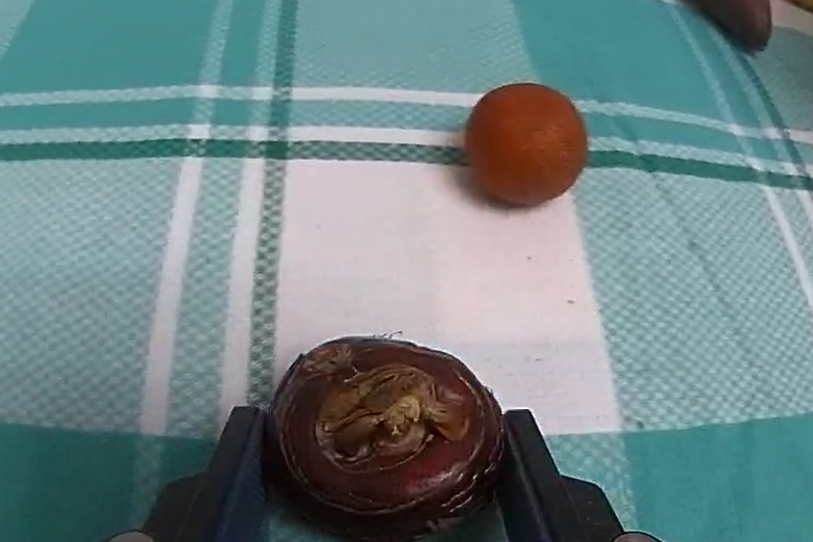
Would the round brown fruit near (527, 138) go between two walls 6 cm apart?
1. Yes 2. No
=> 1
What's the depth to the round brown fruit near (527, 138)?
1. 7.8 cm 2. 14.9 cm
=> 2
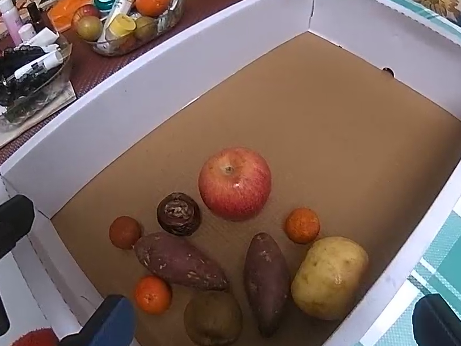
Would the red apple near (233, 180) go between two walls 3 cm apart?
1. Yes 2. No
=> 2
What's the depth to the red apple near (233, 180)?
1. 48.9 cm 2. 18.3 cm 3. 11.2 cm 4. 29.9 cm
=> 4
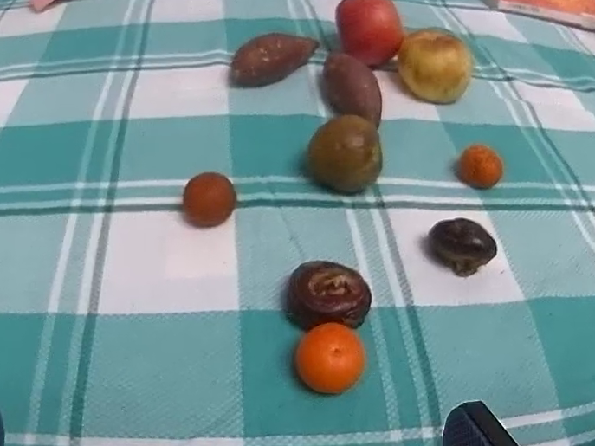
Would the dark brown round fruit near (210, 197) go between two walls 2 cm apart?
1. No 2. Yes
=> 1
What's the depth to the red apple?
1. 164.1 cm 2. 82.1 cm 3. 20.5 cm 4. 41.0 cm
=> 4
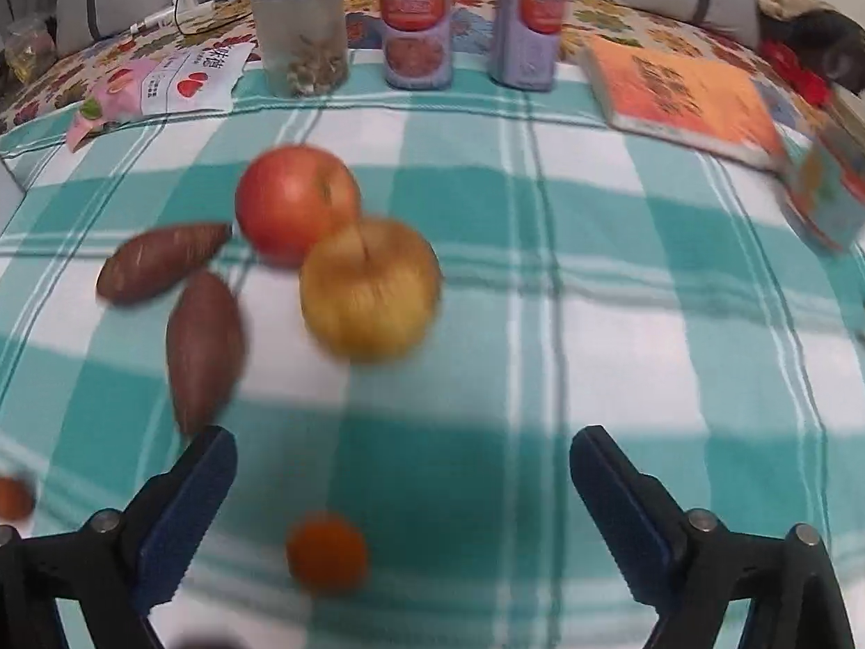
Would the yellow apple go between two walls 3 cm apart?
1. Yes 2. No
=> 2
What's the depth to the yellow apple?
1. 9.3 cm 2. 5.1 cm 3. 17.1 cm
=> 3
